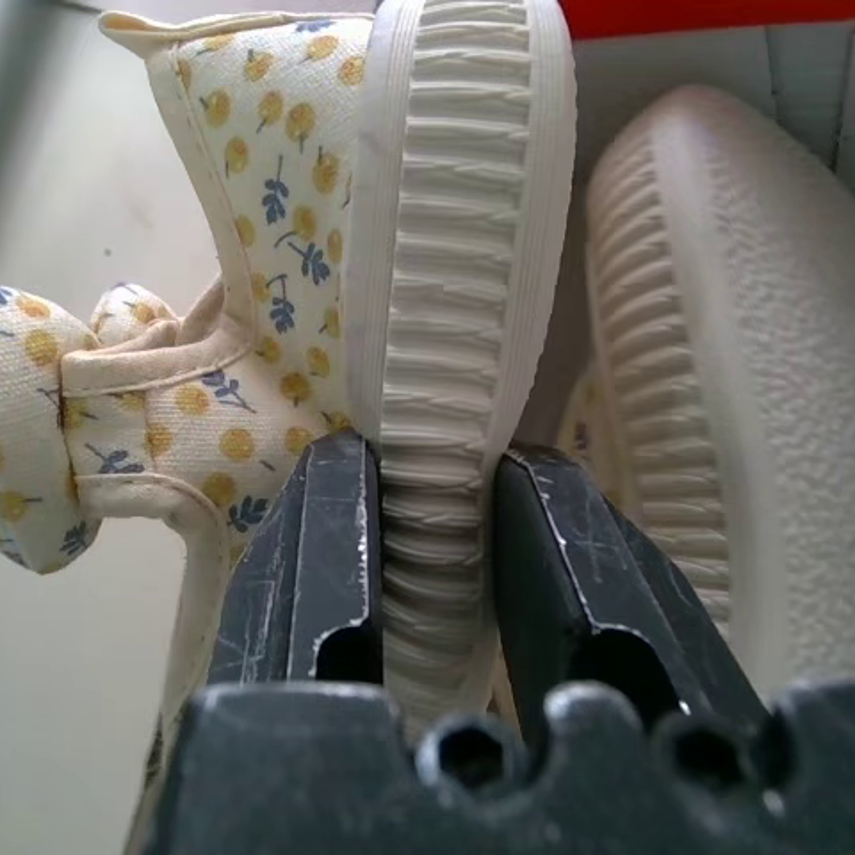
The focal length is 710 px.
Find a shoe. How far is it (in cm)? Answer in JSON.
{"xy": [467, 116], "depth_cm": 8.2}
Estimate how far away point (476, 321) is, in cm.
8.4
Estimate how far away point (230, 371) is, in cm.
12.4
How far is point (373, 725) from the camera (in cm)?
4.9
